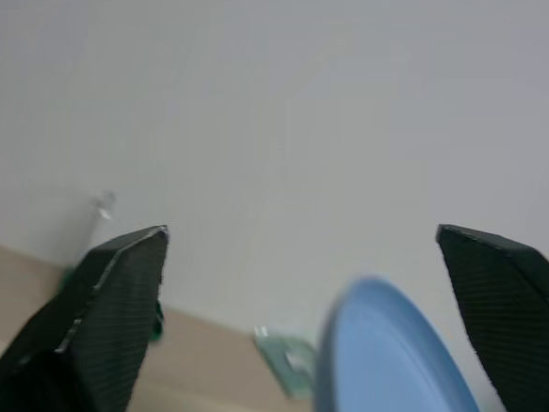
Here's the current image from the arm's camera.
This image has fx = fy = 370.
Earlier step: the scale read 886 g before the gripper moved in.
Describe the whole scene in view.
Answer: Two dark, ridged gripper fingers reach in from the left and right edges. Between them, a blurry blue rounded object stands at the bottom, with a green item beside it on a tan surface. A plain pale grey wall or backdrop fills most of the view, and a blurry clear or whitish item is near the left finger.
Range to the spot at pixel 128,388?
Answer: approx. 0.072 meters
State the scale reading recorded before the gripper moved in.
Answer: 886 g
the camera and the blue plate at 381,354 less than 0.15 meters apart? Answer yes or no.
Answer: no
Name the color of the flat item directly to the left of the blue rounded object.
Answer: Green
